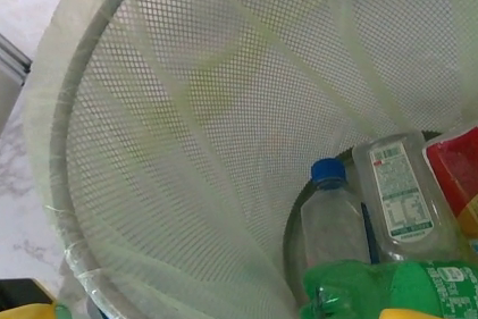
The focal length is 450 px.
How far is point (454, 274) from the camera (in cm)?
26.3
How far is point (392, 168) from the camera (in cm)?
35.0
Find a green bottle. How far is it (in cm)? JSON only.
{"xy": [349, 291], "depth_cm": 26.6}
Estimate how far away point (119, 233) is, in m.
0.19
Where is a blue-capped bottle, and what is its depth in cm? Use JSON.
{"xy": [332, 216], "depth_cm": 38.0}
